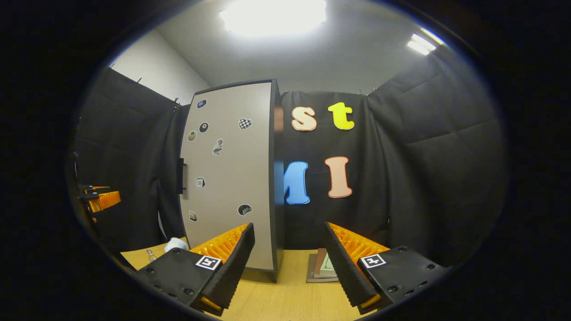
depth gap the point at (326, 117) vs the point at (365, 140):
16.0 centimeters
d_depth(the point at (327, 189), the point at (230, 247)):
82.8 centimeters
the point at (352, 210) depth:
82.3 centimeters
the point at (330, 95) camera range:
109.2 centimeters
